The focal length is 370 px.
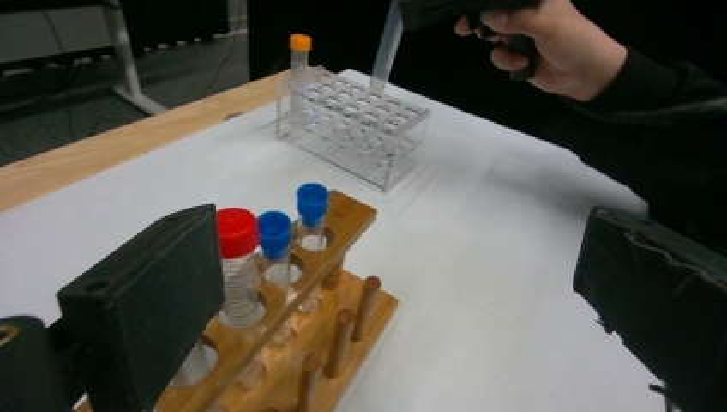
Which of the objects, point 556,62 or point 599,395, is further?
point 556,62

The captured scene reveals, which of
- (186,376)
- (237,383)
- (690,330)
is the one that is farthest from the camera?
(237,383)

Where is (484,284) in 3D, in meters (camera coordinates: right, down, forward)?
(0.105, 0.067, 0.323)

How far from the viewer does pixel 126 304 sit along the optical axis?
0.184 feet

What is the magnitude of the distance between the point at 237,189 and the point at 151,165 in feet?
0.308

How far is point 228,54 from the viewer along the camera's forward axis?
2298 millimetres

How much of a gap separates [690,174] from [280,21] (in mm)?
1377

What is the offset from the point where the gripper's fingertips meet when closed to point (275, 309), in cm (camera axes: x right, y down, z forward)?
(-5.1, 4.1, 6.1)

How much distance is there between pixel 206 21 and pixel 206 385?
2.648m

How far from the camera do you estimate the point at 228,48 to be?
237.0cm

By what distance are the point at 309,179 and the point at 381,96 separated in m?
0.128

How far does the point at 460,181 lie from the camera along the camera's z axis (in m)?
0.444

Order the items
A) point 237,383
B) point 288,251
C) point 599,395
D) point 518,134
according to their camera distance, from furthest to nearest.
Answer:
point 518,134 → point 599,395 → point 237,383 → point 288,251

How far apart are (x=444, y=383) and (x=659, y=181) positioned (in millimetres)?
306

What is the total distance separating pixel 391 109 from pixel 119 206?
0.280 meters

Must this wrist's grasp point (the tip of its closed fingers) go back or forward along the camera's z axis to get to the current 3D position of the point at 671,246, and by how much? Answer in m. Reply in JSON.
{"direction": "back", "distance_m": 0.047}

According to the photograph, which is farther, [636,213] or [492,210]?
[636,213]

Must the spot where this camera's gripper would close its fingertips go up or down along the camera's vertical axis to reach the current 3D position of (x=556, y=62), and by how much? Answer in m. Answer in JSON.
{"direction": "up", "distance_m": 0.141}

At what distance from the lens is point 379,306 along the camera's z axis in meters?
0.270

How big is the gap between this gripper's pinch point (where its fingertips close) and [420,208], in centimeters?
28.3

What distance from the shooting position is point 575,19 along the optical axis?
0.320 meters

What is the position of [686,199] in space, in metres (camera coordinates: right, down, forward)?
(0.320, -0.007, 0.366)

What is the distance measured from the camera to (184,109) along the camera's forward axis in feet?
1.688

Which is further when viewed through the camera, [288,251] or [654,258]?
[288,251]

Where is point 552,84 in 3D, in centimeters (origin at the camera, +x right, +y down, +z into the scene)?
(18.6, -12.0, 36.5)

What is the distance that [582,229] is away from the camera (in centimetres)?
40.8

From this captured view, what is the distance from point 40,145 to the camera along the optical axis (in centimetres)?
135.1
